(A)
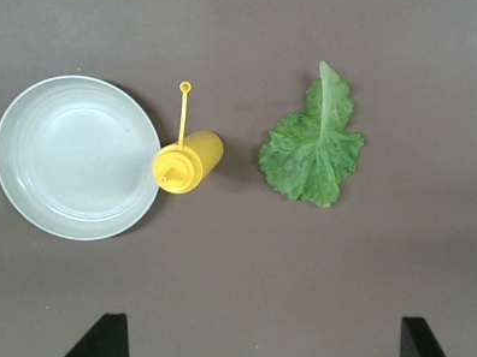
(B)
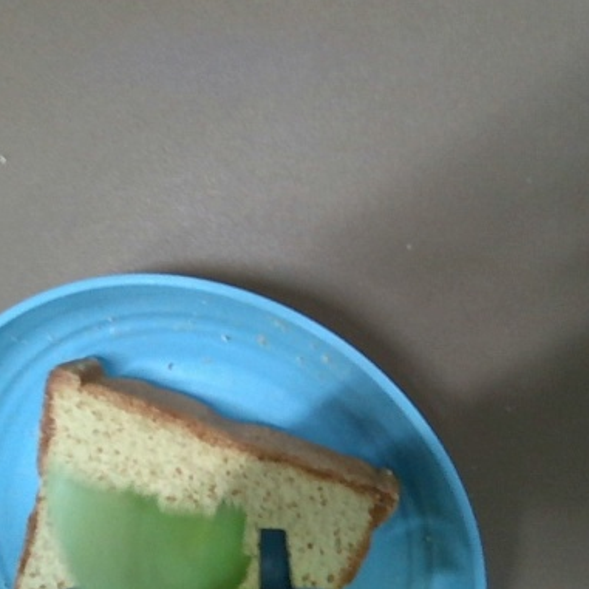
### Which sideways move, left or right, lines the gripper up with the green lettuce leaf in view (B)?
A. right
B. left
B. left

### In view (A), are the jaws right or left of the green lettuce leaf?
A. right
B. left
B. left

